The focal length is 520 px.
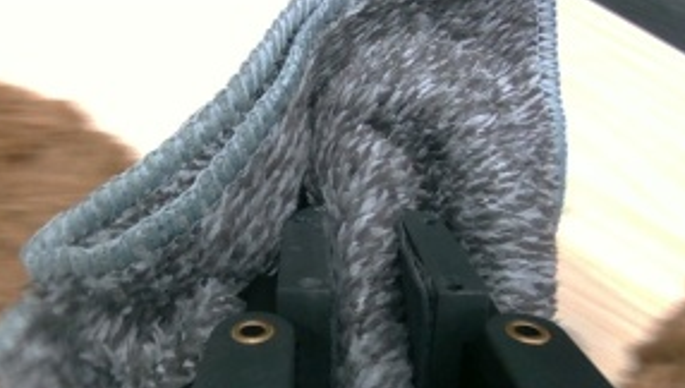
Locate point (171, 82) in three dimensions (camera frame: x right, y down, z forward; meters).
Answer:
(-0.076, -0.050, 0.230)

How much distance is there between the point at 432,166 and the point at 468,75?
2.3 centimetres

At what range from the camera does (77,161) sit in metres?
0.120

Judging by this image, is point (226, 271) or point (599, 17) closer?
point (226, 271)

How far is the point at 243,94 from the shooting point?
0.095 meters

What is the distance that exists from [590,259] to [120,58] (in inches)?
9.16

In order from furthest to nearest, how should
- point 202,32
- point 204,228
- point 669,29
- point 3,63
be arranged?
point 669,29, point 202,32, point 3,63, point 204,228

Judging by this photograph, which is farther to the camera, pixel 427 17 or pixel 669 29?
pixel 669 29

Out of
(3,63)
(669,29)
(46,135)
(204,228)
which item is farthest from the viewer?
(669,29)

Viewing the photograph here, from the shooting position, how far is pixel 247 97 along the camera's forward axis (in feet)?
0.312

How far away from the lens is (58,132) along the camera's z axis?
4.79 inches

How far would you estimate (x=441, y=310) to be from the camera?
77 millimetres

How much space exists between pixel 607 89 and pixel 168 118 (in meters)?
0.232

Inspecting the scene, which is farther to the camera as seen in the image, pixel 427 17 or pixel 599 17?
pixel 599 17

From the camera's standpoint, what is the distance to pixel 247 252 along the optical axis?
0.096 m

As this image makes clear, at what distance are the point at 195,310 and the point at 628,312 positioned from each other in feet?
0.711

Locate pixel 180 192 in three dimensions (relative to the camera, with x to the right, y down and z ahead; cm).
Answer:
(-2.8, 0.0, 9.0)

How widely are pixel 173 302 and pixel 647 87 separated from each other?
0.301m

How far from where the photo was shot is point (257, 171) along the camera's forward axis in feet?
0.312

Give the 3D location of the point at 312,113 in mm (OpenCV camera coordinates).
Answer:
(-6, -17, 111)

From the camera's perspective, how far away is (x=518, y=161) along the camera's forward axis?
11.3cm

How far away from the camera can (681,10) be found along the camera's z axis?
1.385 metres
